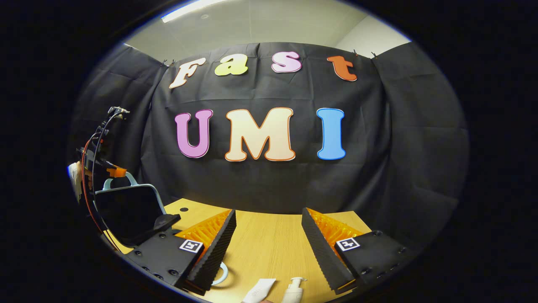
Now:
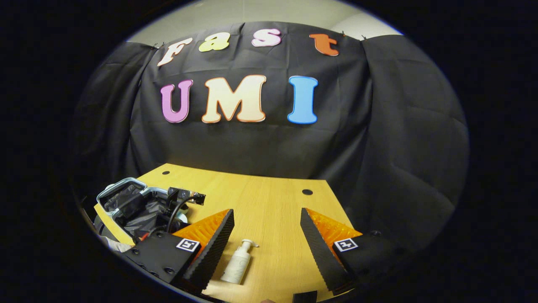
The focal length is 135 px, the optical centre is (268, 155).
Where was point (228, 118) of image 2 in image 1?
[255, 156]
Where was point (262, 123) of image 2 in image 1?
[291, 162]
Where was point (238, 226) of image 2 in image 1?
[282, 272]
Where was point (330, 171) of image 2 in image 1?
[358, 203]
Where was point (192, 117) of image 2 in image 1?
[213, 153]
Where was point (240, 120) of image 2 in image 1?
[268, 159]
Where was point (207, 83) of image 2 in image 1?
[228, 115]
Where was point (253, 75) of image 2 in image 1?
[279, 107]
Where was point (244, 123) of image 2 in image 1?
[273, 161]
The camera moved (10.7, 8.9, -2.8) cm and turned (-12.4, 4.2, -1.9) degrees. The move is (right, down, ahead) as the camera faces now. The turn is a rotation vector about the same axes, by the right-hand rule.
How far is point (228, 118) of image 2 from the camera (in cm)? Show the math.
Same point in image 1: (255, 156)
Lens distortion: too large to triangulate
Depth ~ 71.1 cm
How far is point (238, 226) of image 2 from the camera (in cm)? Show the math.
Same point in image 1: (282, 272)
Lens distortion: too large to triangulate
Depth ~ 37.6 cm
